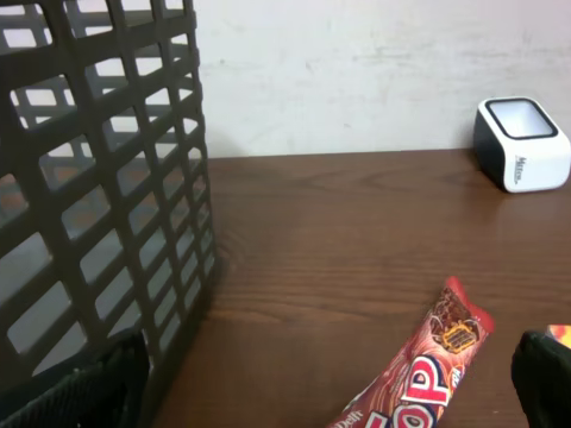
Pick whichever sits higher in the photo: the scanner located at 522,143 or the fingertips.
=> In the photo, the scanner located at 522,143 appears higher than the fingertips.
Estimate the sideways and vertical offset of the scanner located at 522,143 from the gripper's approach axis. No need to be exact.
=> Move 9 inches to the right and 2 inches down.
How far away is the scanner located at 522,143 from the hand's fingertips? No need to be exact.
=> About 18 inches from the scanner located at 522,143.
